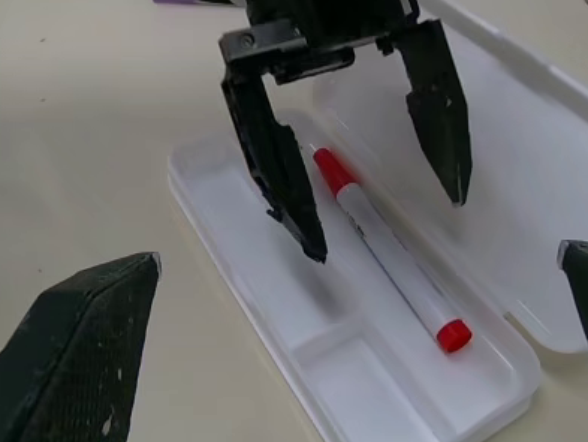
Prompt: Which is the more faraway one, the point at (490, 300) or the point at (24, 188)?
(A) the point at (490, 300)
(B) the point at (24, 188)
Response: B

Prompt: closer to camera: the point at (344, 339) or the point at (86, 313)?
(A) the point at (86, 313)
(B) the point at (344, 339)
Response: A

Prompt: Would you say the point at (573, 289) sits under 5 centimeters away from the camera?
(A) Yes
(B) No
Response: B

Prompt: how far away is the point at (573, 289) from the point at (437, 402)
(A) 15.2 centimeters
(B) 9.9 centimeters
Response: A

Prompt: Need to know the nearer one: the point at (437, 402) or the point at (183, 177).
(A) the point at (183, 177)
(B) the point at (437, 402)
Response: B

